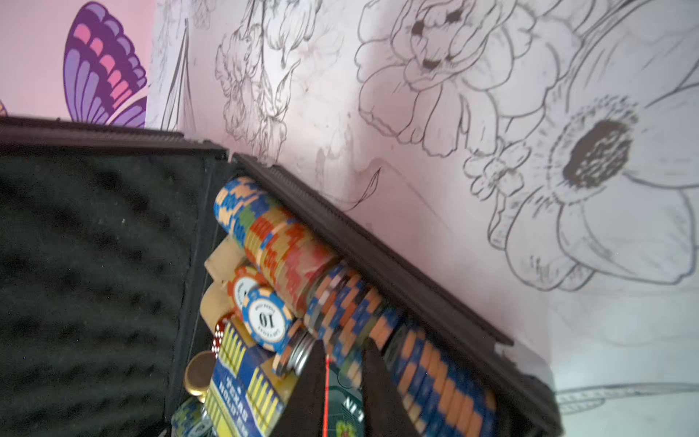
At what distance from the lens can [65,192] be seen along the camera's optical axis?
0.12 m

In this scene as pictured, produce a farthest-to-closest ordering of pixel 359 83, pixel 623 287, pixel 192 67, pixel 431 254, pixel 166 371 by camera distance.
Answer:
1. pixel 192 67
2. pixel 166 371
3. pixel 359 83
4. pixel 431 254
5. pixel 623 287

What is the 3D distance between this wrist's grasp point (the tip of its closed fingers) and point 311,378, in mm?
24

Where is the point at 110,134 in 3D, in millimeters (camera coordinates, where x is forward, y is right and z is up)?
(129, -122, 39)

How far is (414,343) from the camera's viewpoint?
0.328 feet

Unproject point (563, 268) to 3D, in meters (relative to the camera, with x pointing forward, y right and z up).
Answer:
(0.094, 0.085, -0.019)

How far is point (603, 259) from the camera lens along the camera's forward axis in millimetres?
87

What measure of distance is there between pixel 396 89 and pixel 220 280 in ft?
0.53

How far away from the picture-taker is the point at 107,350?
16.9 cm

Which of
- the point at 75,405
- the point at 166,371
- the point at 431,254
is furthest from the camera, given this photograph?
the point at 166,371

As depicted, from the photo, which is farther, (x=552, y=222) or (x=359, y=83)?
(x=359, y=83)

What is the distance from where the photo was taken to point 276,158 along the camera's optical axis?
0.646 feet

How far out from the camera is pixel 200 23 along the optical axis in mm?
264

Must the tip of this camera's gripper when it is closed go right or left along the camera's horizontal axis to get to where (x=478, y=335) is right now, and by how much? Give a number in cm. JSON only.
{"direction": "right", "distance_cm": 5.3}

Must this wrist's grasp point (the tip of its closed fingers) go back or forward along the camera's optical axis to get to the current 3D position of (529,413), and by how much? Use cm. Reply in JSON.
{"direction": "back", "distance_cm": 1.8}

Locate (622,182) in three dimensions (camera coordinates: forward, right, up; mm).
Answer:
(84, 96, 10)

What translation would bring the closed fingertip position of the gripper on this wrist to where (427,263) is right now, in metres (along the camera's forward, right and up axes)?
(0.031, 0.043, 0.027)

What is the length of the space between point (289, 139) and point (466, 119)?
0.12 m

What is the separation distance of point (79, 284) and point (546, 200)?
23.7 centimetres

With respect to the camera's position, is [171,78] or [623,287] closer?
[623,287]

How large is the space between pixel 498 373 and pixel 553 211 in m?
0.06

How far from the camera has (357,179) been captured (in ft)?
0.49

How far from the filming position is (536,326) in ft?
0.33

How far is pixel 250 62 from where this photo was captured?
0.21 metres

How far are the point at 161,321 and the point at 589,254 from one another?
0.871ft

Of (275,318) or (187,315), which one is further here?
(187,315)
